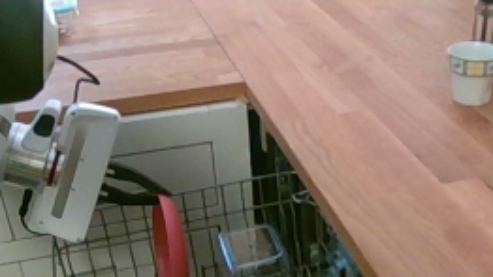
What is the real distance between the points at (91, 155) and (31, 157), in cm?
8.0
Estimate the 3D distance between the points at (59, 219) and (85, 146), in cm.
11.5
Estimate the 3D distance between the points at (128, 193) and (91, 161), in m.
0.071
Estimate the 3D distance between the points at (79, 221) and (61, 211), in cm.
2.9
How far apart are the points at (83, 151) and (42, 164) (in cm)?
6.0
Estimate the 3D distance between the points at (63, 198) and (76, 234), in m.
0.056
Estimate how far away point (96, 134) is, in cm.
102.3
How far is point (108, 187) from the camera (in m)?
1.059
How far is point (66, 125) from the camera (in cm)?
100.1
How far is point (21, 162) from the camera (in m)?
0.983
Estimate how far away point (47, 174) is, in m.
1.012
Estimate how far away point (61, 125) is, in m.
0.997
